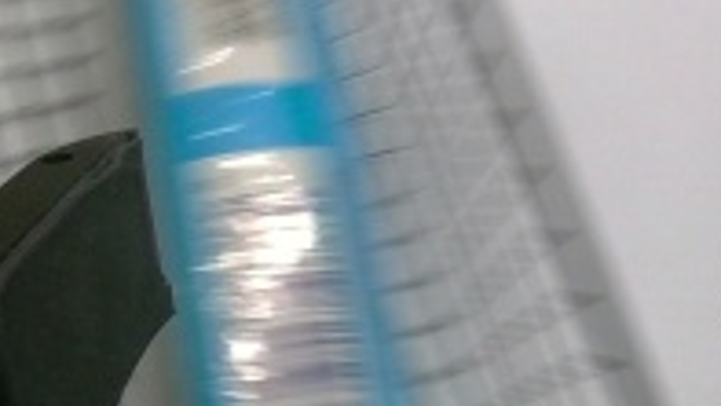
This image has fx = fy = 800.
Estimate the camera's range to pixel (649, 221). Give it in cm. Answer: Pixel (649, 221) sits about 23.3 centimeters away.
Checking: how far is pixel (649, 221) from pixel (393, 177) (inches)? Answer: They're about 3.1 inches apart.
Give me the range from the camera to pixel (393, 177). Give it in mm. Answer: About 226 millimeters.
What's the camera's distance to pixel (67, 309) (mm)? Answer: 83 millimeters.
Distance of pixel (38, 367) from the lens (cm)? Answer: The depth is 7.7 centimeters.
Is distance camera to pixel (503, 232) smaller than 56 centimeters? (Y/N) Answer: Y
